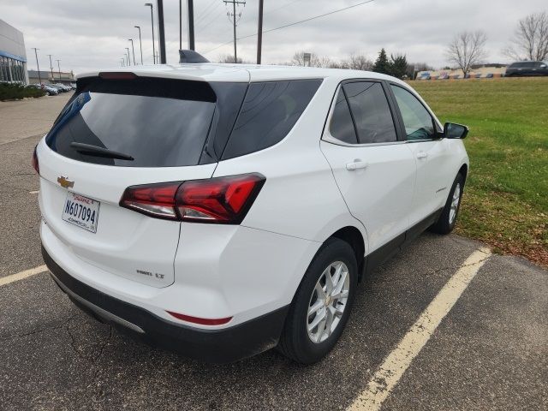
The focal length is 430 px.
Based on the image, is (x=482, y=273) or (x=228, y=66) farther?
(x=482, y=273)

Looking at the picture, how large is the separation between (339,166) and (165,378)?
1.56 metres

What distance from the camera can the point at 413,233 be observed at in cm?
361

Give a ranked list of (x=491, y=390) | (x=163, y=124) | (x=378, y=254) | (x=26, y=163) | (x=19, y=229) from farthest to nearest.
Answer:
(x=26, y=163), (x=19, y=229), (x=378, y=254), (x=491, y=390), (x=163, y=124)

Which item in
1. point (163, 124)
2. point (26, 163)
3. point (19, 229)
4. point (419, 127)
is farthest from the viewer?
point (26, 163)

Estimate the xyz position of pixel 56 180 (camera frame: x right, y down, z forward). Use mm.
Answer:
(-1154, -134, 2293)

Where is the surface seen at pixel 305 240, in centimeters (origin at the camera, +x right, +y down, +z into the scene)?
(16, 17, 216)

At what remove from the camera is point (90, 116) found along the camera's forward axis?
2.36 metres

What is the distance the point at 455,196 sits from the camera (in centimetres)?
485

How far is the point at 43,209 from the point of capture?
102 inches

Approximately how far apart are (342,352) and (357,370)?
0.18m

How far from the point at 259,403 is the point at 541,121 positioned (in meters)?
18.6

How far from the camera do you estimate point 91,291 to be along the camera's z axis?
7.11 feet

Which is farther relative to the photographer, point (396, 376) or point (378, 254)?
point (378, 254)

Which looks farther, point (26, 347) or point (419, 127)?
point (419, 127)

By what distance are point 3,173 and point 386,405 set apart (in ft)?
25.0

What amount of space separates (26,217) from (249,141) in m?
4.18

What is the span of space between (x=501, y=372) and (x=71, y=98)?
318 centimetres

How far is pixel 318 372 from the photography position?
2531 mm

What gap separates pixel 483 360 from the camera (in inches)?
106

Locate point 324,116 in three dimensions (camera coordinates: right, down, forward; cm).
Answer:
(29, -50, 245)

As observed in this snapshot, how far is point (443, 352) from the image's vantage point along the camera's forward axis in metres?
2.76

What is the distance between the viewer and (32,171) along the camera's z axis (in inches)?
301
